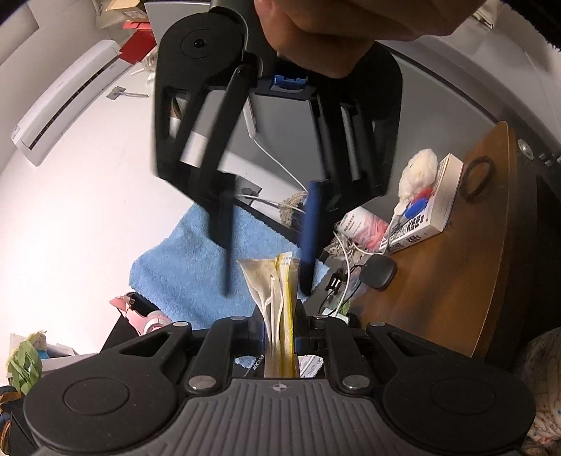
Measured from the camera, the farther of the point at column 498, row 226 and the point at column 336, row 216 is the point at column 498, row 226.
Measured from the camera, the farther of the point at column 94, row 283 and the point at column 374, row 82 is the point at column 94, row 283.
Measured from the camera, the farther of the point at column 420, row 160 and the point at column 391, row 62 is the point at column 420, row 160.
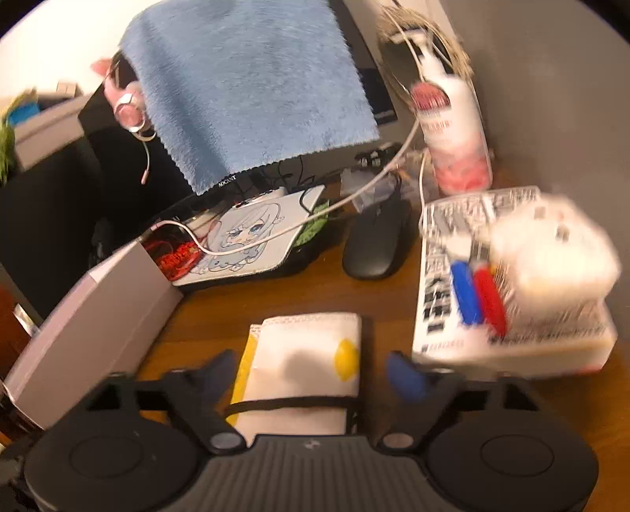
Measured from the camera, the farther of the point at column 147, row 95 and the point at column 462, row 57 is the point at column 147, row 95.
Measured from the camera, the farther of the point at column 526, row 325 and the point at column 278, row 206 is the point at column 278, row 206.
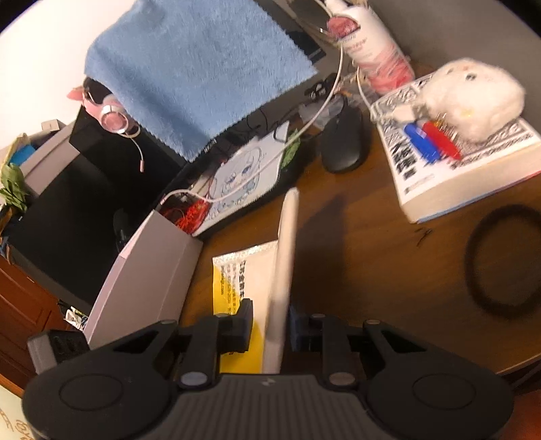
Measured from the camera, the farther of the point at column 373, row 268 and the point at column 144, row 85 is the point at column 144, row 85.
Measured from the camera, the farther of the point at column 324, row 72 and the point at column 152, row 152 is the point at column 152, row 152.
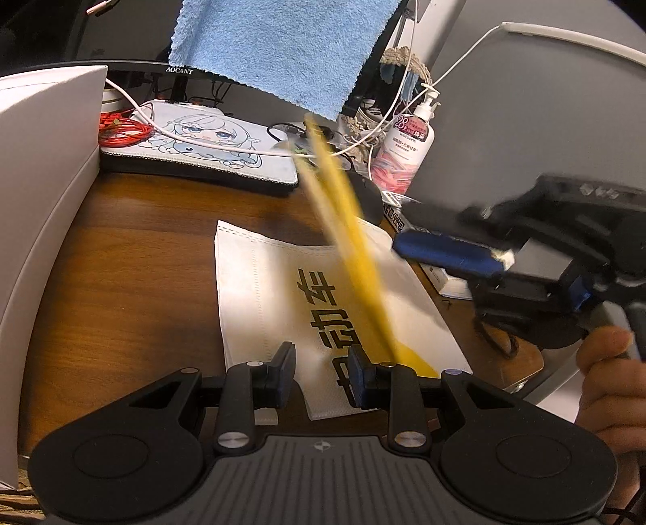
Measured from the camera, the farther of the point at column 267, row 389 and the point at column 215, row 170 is the point at column 215, row 170.
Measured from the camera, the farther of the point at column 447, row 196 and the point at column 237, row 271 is the point at column 447, row 196.
